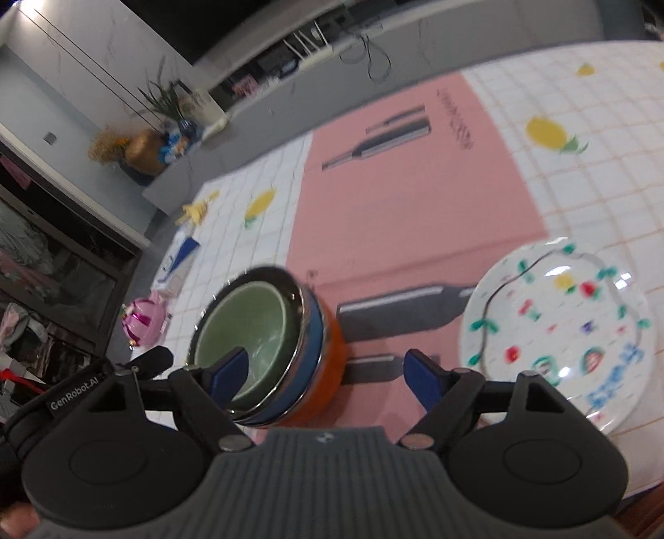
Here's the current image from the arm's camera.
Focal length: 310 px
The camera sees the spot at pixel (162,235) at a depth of 2.1 meters.
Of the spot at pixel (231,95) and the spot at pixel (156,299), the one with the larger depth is the spot at pixel (231,95).
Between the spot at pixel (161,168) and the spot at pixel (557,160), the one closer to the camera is the spot at pixel (557,160).
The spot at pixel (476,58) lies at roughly 1.0 meters from the camera.
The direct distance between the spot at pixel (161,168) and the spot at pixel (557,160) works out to 2.2 meters.
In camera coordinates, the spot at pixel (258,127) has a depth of 1.5 meters.
